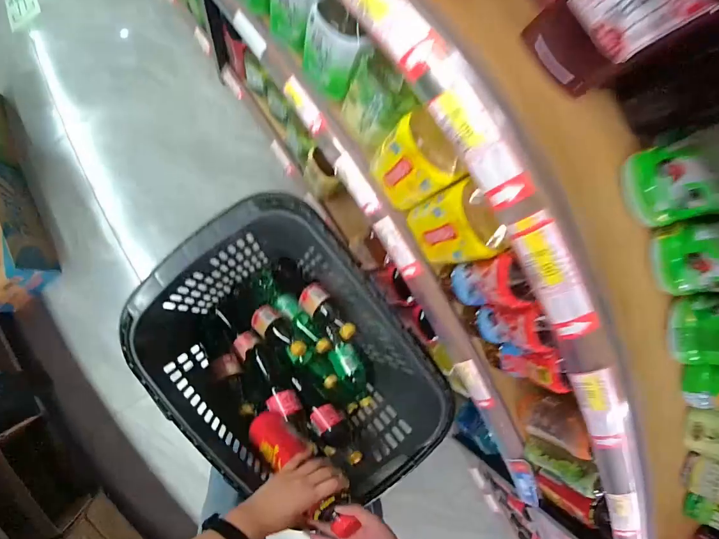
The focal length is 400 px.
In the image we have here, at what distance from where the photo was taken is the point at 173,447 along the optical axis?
90.3cm

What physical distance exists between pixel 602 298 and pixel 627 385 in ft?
0.281

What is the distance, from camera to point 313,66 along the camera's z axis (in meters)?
0.476

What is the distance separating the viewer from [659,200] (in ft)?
0.828

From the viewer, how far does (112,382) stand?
0.879m

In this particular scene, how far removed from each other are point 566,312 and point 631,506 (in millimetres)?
270

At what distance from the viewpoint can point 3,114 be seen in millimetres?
751

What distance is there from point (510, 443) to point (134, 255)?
40.12 inches

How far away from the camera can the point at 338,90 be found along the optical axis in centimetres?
50.0

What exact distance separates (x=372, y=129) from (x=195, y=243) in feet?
1.029

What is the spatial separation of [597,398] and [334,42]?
0.452 metres

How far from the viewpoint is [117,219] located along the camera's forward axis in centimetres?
103.7

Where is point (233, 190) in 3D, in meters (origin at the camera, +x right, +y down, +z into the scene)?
(-0.329, -0.214, 0.992)

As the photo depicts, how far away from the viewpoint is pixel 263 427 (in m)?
0.547

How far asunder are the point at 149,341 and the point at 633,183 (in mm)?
672

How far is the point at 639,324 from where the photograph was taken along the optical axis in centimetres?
28.2

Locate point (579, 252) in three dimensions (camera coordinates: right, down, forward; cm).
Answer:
(16.5, -1.5, 26.3)

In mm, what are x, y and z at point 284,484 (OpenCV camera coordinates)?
(-88, 266, 429)
